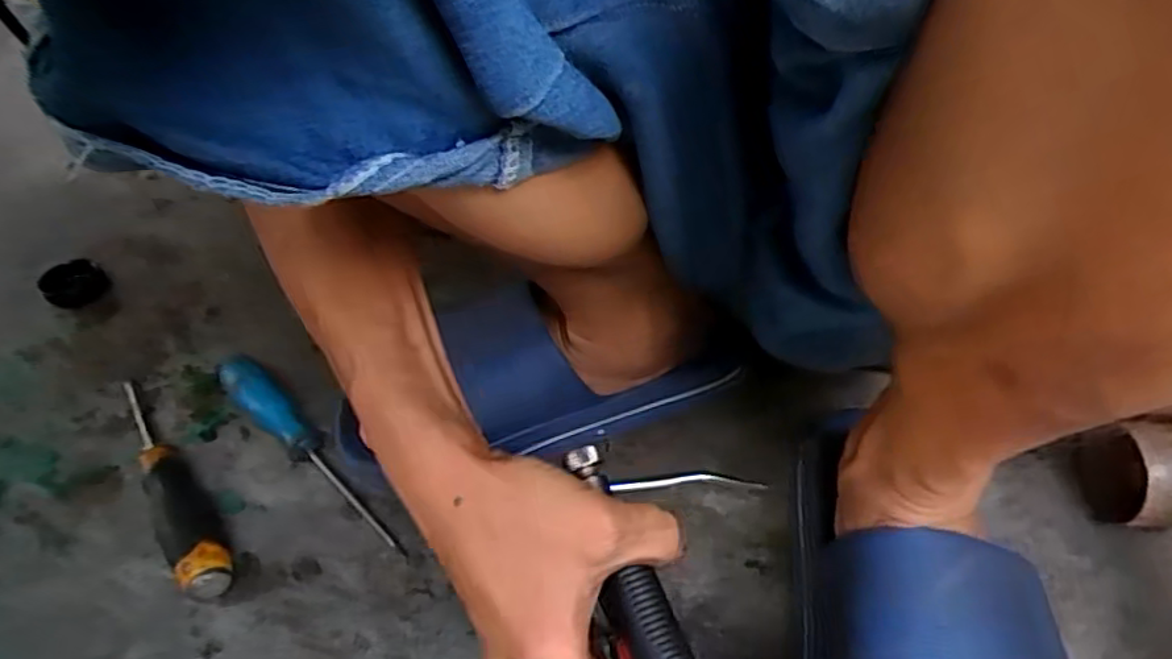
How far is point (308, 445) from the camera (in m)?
0.464
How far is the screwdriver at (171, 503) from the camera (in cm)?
46.0
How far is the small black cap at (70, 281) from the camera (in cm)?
59.4
